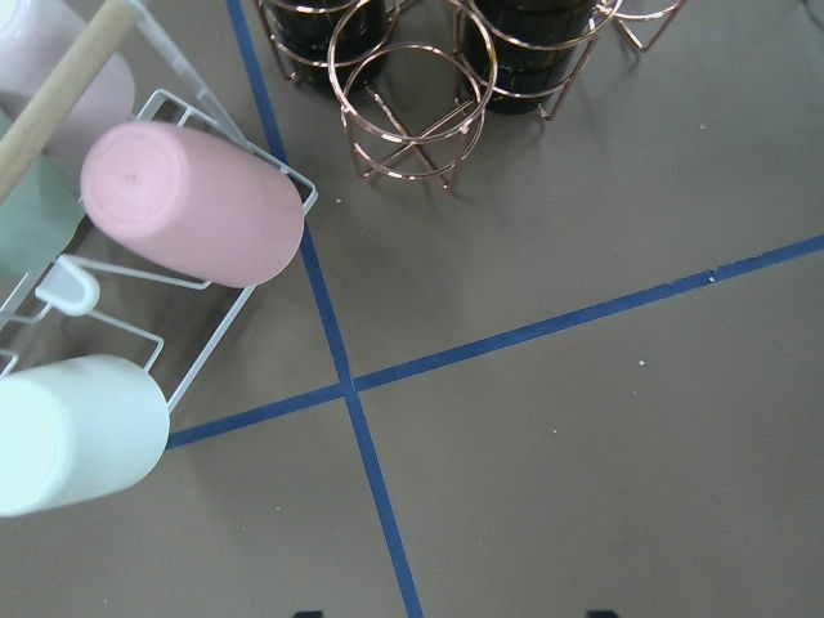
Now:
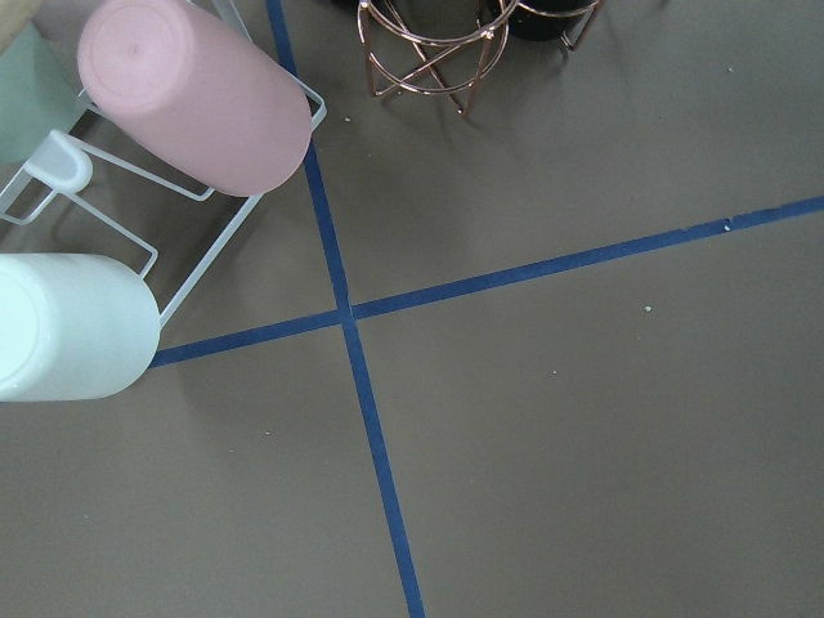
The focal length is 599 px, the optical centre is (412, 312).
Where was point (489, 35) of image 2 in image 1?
[465, 130]
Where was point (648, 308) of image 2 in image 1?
[641, 362]
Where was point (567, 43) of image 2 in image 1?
[542, 114]
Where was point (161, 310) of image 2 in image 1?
[169, 398]
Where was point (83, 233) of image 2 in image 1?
[90, 331]
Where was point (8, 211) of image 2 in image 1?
[17, 312]
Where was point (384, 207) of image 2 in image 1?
[378, 282]
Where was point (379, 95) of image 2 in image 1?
[367, 176]
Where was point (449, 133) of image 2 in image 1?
[437, 206]
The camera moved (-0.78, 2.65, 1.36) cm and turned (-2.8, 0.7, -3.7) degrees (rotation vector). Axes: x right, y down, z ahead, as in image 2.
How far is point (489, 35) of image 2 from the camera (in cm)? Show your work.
Match in image 1: (465, 130)
Lens distortion: small
With the camera's turn undone = (465, 130) rotated by (2.8, -0.7, 3.7) degrees = (471, 101)
Disparity in y = 101 - 35 = 66 px
Pixels from centre = 101 - 312 = -211 px
Depth = (focal length * move down - pixels from centre * move ahead) / disparity = (599 * 2.65 - (-211) * 1.36) / 66 = (1587.35 - (-286.96)) / 66 = 1874.31 / 66 = 28.4 cm
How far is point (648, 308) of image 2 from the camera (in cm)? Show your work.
Match in image 1: (641, 362)
Lens distortion: small
With the camera's turn undone = (641, 362) rotated by (2.8, -0.7, 3.7) degrees = (629, 347)
Disparity in y = 347 - 308 = 39 px
Pixels from centre = 347 - 312 = 35 px
Depth = (focal length * move down - pixels from centre * move ahead) / disparity = (599 * 2.65 - 35 * 1.36) / 39 = (1587.35 - 47.6) / 39 = 1539.75 / 39 = 39.5 cm
